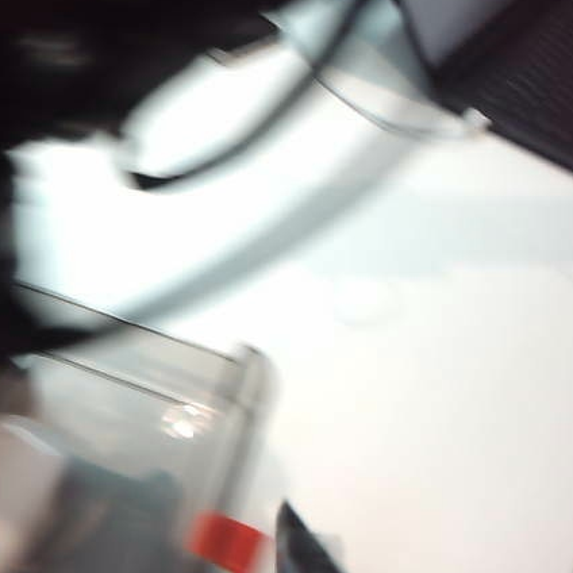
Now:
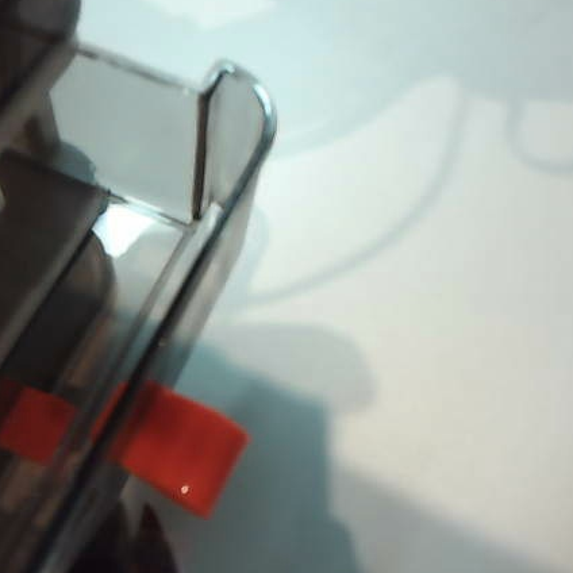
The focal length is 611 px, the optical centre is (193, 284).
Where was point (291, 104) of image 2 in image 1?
[159, 273]
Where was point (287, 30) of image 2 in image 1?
[160, 220]
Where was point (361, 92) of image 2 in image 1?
[206, 265]
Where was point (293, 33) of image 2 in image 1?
[164, 222]
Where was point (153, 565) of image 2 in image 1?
on the gripper
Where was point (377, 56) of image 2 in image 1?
[219, 239]
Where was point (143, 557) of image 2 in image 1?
on the gripper
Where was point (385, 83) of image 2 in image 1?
[222, 259]
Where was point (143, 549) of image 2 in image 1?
on the gripper
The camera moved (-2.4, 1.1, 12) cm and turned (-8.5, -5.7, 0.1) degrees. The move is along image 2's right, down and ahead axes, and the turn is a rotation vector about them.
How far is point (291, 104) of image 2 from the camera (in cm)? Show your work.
In image 1: (159, 273)
Lens distortion: small
Corrected for the turn = (159, 273) rotated by (8.5, 5.7, -0.1) degrees = (220, 181)
Parallax in y = 181 - 104 = 77 px
Pixels from centre = 181 - 284 = -103 px
Depth = (focal length * move down - pixels from centre * move ahead) / parallax = (611 * 1.1 - (-103) * 12) / 77 = (672.1 - (-1236)) / 77 = 1908.1 / 77 = 24.8 cm
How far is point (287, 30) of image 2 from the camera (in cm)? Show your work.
In image 1: (160, 220)
Lens distortion: small
Corrected for the turn = (160, 220) rotated by (8.5, 5.7, -0.1) degrees = (221, 126)
Parallax in y = 126 - 30 = 96 px
Pixels from centre = 126 - 284 = -158 px
Depth = (focal length * move down - pixels from centre * move ahead) / parallax = (611 * 1.1 - (-158) * 12) / 96 = (672.1 - (-1896)) / 96 = 2568.1 / 96 = 26.8 cm
